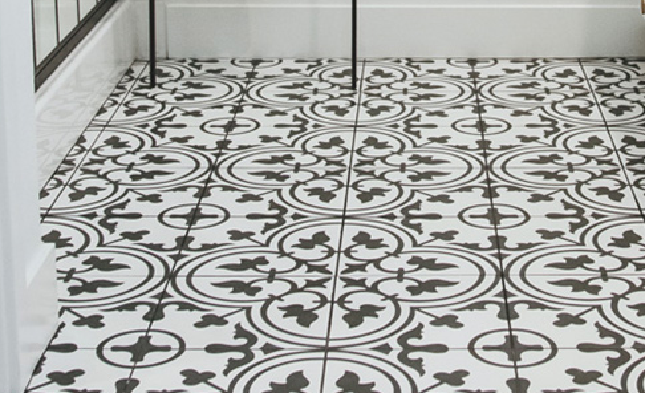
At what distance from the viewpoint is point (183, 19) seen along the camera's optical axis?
12.5ft

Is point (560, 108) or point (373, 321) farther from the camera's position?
point (560, 108)

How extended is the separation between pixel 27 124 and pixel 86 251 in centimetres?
50

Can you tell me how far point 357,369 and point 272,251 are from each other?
1.58 ft

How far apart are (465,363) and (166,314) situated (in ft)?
1.60

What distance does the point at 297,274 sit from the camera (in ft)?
8.17

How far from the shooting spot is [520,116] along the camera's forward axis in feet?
10.9

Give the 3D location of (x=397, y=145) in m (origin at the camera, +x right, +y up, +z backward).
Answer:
(0.16, 0.11, -3.13)

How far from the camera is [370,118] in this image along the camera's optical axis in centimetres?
332

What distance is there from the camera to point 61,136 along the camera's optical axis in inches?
121

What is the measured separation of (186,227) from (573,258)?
688 mm

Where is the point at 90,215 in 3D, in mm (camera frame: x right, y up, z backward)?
(-419, -35, -2771)

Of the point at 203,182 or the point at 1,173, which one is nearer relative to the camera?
the point at 1,173

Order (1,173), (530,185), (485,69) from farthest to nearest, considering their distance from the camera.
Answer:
(485,69) > (530,185) > (1,173)

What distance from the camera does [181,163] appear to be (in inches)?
120

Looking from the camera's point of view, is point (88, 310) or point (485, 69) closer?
point (88, 310)

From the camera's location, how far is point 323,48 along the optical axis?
3816mm

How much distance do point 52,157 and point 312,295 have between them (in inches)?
32.2

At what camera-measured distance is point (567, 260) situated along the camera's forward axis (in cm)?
252

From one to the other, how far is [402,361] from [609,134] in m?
1.18

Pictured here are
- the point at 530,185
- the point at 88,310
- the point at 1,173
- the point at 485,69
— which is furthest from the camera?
the point at 485,69

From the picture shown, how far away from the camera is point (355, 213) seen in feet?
9.03

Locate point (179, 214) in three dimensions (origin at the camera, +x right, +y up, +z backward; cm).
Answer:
(-26, -3, -276)
